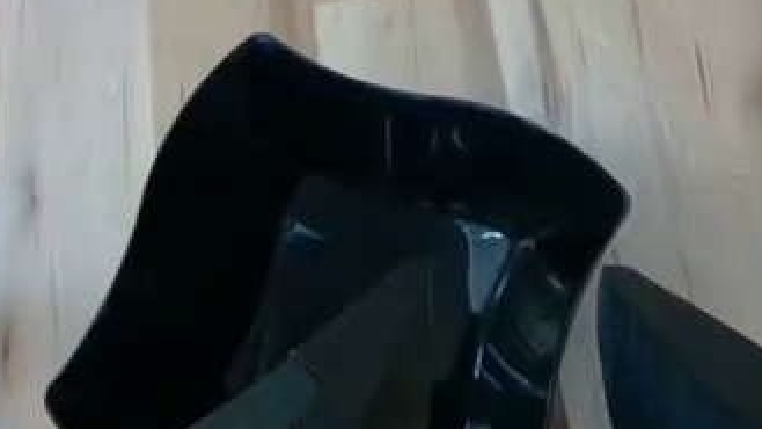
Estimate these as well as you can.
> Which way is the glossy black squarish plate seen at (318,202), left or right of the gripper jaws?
Left.
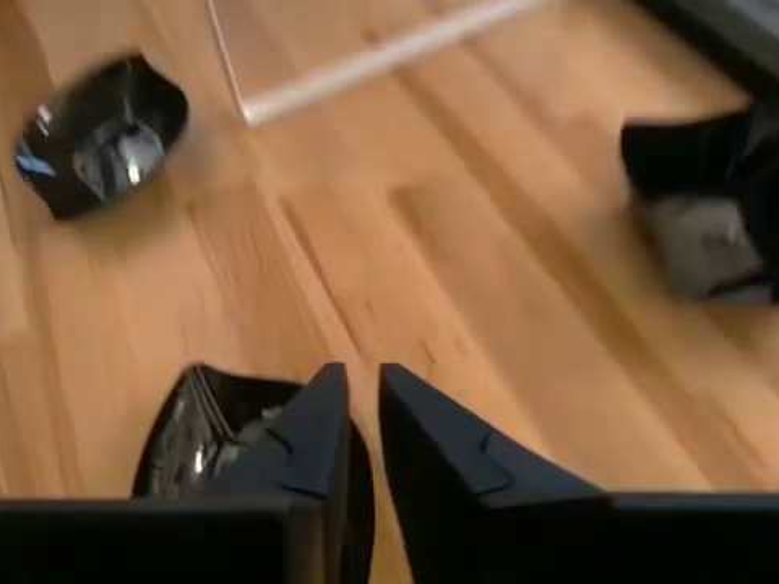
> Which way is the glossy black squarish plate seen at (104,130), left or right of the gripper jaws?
Left.
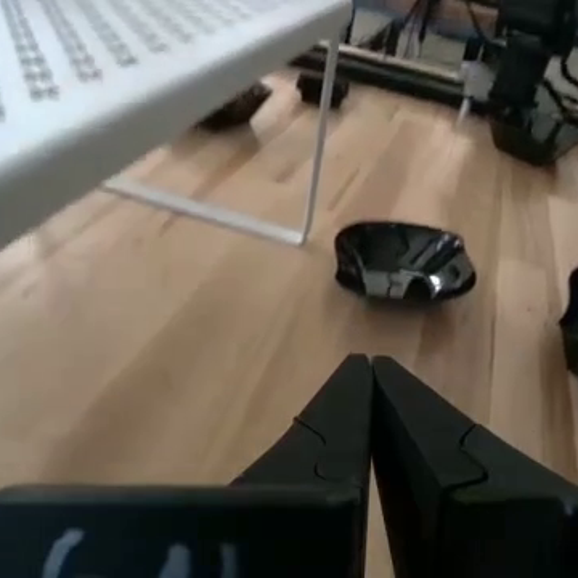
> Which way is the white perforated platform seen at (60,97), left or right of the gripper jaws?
Left.
